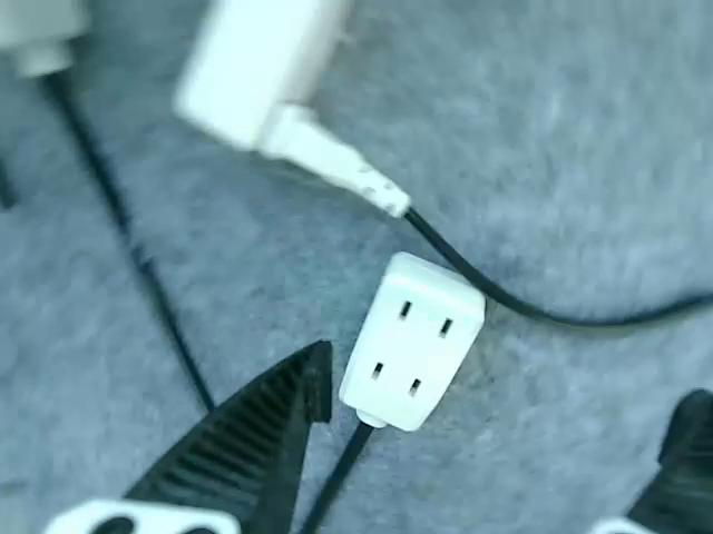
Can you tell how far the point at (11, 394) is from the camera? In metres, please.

I'd say 0.195 m.

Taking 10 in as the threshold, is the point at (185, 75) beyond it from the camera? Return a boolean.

false

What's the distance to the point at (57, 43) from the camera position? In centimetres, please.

It's about 15.2 cm away.

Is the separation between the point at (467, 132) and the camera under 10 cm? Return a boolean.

false

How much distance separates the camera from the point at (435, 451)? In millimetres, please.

About 173 mm.

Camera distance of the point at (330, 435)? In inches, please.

The point at (330, 435) sits about 7.0 in away.

